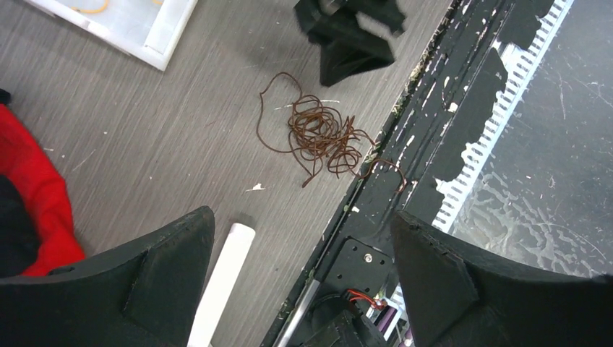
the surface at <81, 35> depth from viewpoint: 13.9 inches.
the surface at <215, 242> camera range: 15.1 inches.
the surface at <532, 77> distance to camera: 15.6 inches.
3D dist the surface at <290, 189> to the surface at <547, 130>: 13.5 inches.
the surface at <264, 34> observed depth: 14.5 inches.
